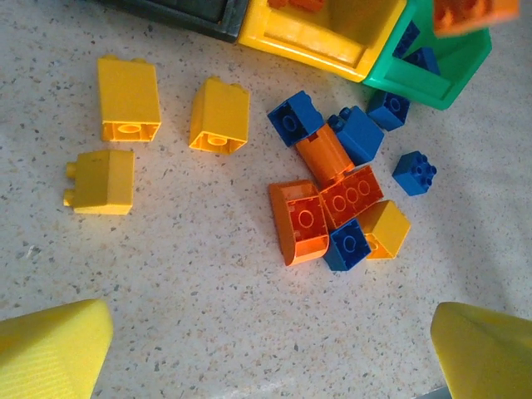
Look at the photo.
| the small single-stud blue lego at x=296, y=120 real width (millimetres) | 35 |
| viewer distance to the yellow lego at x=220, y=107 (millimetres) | 210 |
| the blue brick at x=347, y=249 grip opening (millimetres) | 36 |
